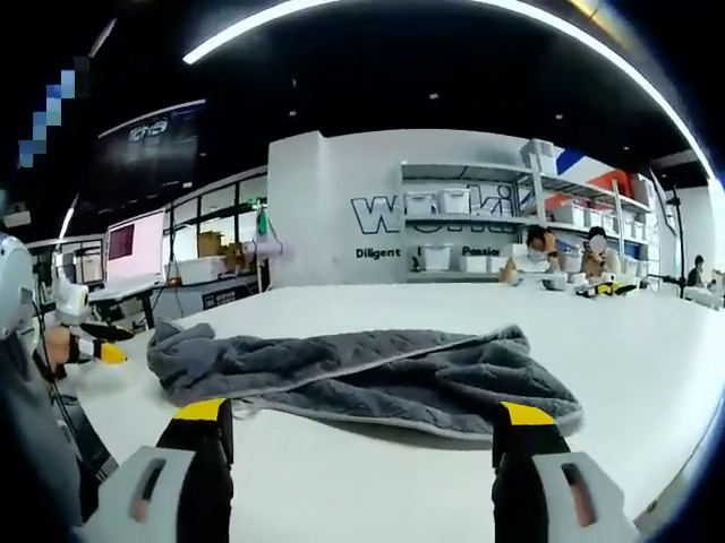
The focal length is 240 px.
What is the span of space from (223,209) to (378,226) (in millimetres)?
2820

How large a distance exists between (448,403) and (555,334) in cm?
33.2

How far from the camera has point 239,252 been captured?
2617mm

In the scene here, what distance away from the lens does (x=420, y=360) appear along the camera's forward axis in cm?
25.7

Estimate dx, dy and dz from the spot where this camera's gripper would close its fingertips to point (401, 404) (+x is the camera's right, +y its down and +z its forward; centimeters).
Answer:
(2.2, 4.5, 6.9)

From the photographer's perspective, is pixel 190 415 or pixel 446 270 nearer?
pixel 190 415

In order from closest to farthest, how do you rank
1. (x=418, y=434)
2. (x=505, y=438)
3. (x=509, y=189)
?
1. (x=505, y=438)
2. (x=418, y=434)
3. (x=509, y=189)

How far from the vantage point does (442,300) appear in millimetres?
741

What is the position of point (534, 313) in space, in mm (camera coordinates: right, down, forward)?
(443, 56, 509)

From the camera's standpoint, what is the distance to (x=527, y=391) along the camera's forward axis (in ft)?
0.584

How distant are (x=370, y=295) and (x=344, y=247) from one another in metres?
2.079

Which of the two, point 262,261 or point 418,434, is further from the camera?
point 262,261

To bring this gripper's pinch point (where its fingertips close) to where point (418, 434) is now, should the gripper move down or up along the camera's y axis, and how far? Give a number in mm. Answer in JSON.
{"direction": "down", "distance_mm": 69}

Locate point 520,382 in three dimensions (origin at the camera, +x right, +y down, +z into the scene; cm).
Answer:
(15.2, 8.8, 18.4)

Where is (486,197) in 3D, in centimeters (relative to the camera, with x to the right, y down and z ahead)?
(150.3, -116.9, 249.6)

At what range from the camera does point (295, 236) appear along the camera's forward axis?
2.742 metres

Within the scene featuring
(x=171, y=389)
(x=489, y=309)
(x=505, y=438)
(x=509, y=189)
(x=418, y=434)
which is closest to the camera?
(x=505, y=438)

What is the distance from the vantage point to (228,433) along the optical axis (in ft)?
0.239

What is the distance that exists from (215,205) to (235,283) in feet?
7.623

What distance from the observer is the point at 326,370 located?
25.2 centimetres

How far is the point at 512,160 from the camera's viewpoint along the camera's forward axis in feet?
7.578

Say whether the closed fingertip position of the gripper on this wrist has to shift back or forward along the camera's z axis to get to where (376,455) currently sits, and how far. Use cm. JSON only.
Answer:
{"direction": "forward", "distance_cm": 3.0}

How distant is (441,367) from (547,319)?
409 millimetres

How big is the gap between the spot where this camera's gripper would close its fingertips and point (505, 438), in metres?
0.074

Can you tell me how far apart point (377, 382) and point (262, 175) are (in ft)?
13.143

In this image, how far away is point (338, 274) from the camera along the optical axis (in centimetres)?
294.0

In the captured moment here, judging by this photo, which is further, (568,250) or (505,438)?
(568,250)
